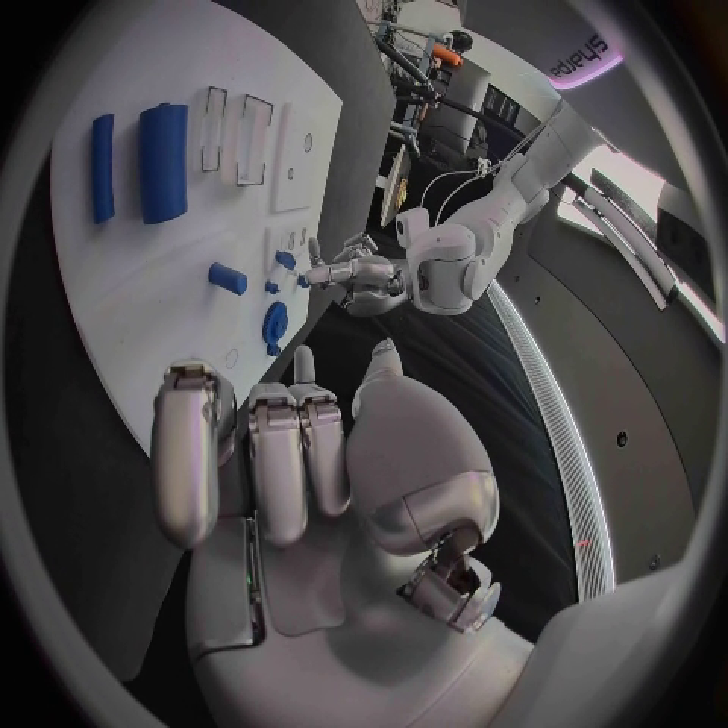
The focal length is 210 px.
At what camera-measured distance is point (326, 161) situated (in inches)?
10.84

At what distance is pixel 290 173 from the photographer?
0.206 metres

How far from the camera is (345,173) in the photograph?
0.377 metres

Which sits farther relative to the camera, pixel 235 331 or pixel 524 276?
pixel 524 276

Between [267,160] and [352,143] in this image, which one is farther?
[352,143]

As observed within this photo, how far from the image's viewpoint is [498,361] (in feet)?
4.883

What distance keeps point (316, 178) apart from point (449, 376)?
3.674ft

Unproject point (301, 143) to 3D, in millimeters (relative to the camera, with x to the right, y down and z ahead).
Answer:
(-71, -223, 196)

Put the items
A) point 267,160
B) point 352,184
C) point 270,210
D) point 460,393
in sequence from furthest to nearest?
point 460,393, point 352,184, point 270,210, point 267,160

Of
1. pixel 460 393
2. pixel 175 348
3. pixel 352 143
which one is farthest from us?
pixel 460 393

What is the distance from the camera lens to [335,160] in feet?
1.041

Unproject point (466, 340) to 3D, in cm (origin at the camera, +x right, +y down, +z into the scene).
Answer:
(87.3, -14.7, 150.7)

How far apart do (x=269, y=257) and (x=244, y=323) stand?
77 mm

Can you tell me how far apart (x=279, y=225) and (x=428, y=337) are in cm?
125.4

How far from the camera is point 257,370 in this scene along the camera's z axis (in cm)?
32.1

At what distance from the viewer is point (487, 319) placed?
2.011 m

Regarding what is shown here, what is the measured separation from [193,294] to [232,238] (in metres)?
0.062

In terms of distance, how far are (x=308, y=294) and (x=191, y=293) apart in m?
0.303

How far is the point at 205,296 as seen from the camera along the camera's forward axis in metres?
0.158

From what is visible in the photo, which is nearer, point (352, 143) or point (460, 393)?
point (352, 143)

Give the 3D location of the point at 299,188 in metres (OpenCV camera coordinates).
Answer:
(-0.080, -0.194, 0.238)

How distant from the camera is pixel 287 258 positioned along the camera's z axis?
251 mm

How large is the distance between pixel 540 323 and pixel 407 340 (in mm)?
1576
